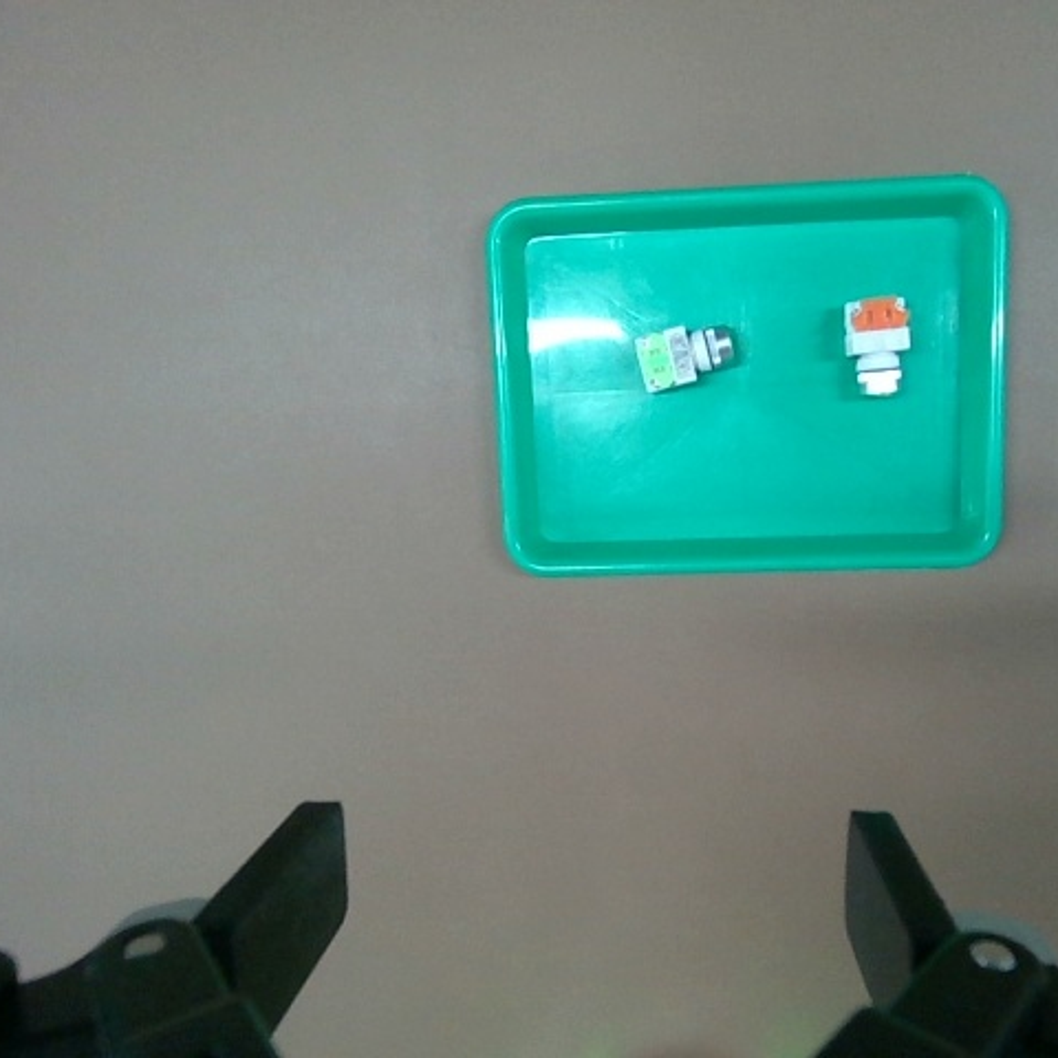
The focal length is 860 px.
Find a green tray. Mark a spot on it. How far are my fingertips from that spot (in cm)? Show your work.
Where the fingertips would meet: pixel (596, 861), depth: about 16.4 cm
Green tray: pixel (768, 463), depth: about 59.7 cm
Ahead = object depth - fingertip depth = 59.7 - 16.4 = 43.3 cm
Right of the fingertips: about 9.2 cm
Down from the fingertips: about -11.4 cm
Total distance = sqrt(ahead^2 + right^2 + down^2) = sqrt(43.3^2 + 9.2^2 + (-11.4)^2) = 45.7 cm
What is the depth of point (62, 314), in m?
0.610
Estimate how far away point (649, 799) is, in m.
0.641
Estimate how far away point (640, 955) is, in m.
0.662
